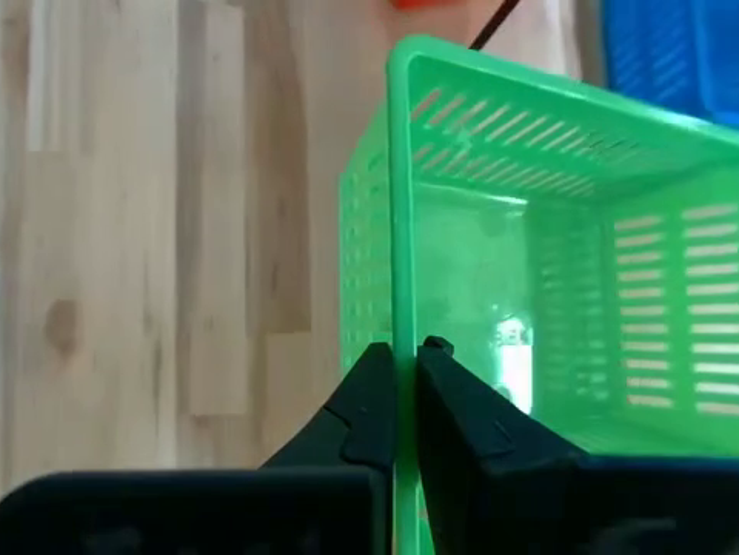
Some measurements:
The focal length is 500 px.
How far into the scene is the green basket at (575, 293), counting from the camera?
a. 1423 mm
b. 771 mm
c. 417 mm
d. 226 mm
d
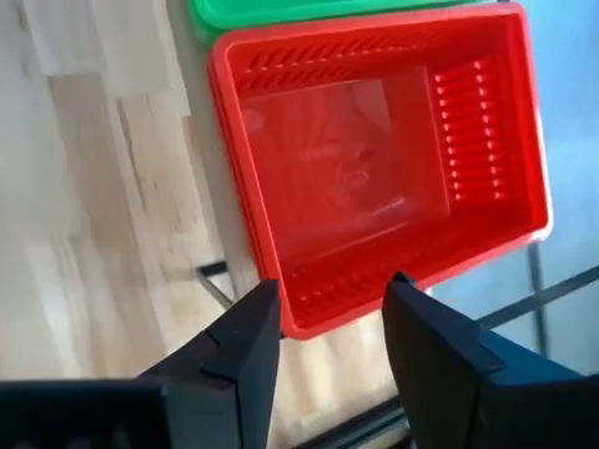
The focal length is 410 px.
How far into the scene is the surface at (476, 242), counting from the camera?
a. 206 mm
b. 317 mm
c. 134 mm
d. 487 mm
a
